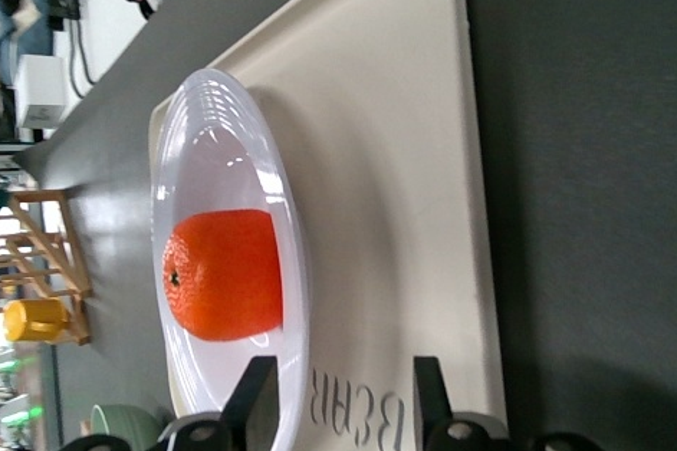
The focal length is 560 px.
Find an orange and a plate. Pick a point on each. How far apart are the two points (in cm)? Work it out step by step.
Orange: pixel (222, 267), depth ≈ 25.5 cm
Plate: pixel (217, 160), depth ≈ 34.3 cm
Difference across the image ≈ 6.1 cm
Depth difference = 34.3 - 25.5 = 8.8 cm
Straight-line distance = √(difference across the image² + depth difference²) = √(6.1² + 8.8²) = 10.7 cm
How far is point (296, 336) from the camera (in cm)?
23.0
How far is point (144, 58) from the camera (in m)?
0.535
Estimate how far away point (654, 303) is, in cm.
14.2
